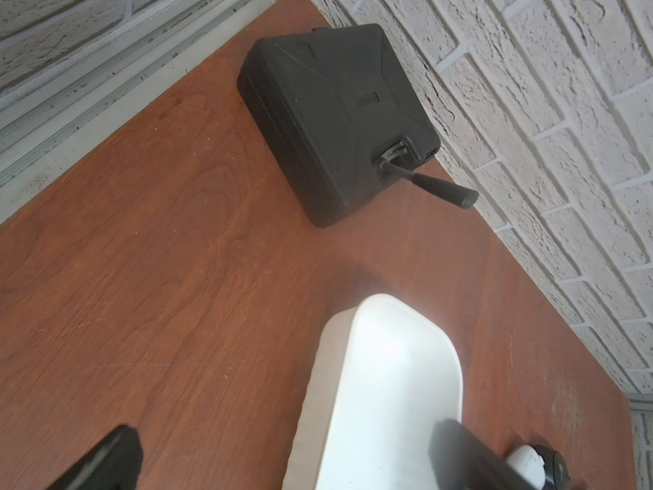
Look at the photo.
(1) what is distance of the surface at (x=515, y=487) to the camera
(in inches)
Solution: Seen from the camera, the surface at (x=515, y=487) lies at a depth of 2.8in.
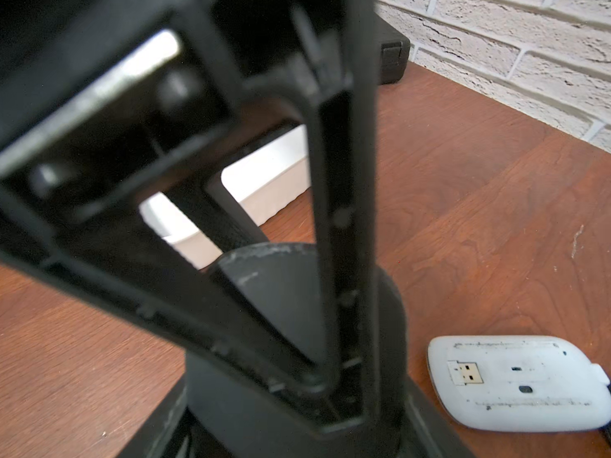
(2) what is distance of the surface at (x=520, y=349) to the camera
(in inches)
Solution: Seen from the camera, the surface at (x=520, y=349) lies at a depth of 8.0in.
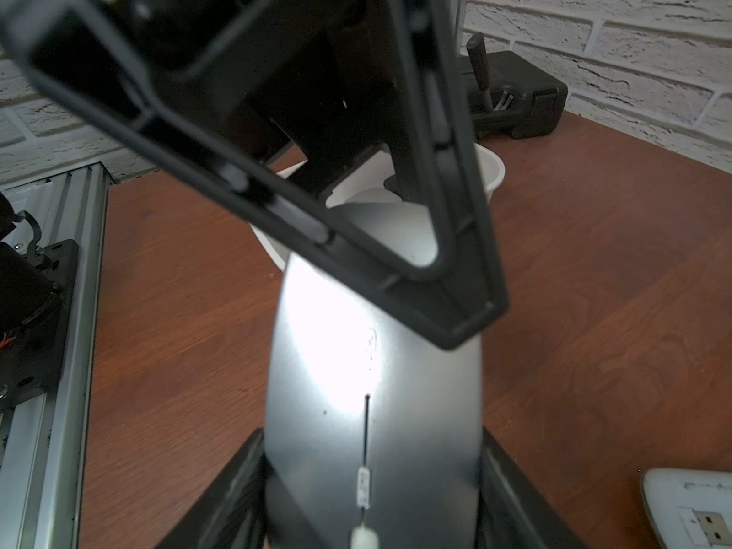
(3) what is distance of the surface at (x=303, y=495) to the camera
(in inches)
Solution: Seen from the camera, the surface at (x=303, y=495) lies at a depth of 2.9in.
